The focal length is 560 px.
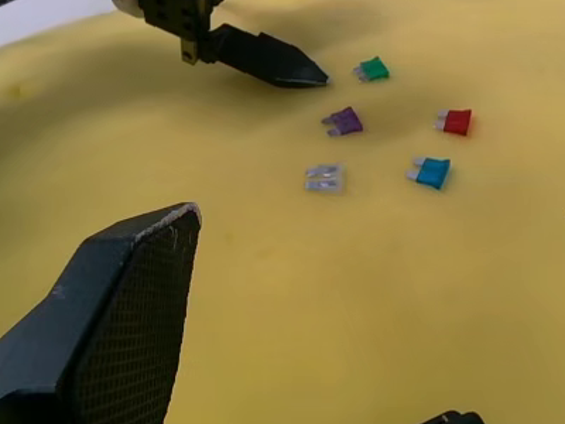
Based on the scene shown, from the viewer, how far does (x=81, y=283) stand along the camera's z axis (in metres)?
0.07

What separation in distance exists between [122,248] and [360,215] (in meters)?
0.17

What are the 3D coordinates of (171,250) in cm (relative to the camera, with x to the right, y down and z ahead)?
(-1.7, 0.6, 9.1)

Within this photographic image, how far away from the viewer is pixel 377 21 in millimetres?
349

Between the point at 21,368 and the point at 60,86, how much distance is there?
11.85 inches

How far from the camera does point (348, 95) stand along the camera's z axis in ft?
0.99

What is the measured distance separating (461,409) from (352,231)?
0.280 ft

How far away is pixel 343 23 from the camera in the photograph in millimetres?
350

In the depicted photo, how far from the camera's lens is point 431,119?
0.28m

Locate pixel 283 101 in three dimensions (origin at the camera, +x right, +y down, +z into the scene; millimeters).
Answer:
(1, -61, 302)

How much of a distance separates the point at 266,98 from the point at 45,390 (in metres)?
0.26

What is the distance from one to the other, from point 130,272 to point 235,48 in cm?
25.6

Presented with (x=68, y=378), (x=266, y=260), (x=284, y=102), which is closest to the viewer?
(x=68, y=378)

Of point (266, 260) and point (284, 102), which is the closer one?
point (266, 260)

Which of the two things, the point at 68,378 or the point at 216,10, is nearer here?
the point at 68,378

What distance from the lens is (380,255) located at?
0.23m

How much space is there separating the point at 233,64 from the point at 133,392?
0.843ft

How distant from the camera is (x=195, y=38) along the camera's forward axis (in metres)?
0.29

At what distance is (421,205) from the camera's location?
24.0 centimetres

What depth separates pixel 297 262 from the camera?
22.6 cm

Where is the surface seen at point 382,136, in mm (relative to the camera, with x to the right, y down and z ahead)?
(51, -39, 275)

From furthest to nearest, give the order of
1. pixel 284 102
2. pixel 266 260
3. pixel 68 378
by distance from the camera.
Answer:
pixel 284 102
pixel 266 260
pixel 68 378
